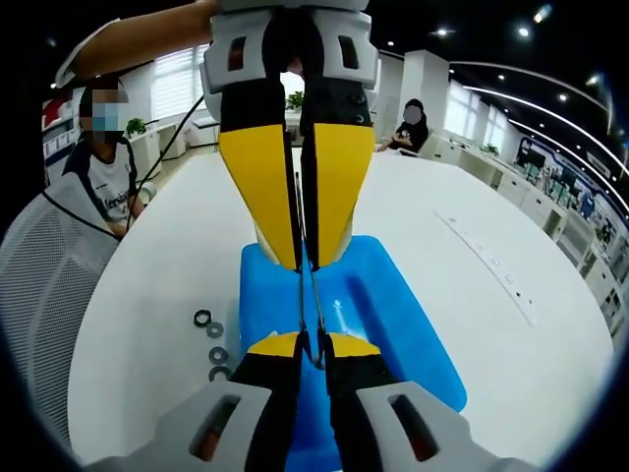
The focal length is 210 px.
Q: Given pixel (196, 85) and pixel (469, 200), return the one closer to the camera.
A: Pixel (469, 200)
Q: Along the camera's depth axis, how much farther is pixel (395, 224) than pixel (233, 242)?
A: Around 0.066m
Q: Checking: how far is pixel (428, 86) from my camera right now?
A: Around 2.783m
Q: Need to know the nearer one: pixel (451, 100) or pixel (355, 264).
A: Pixel (355, 264)
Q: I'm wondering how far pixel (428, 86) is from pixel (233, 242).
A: Around 4.567m
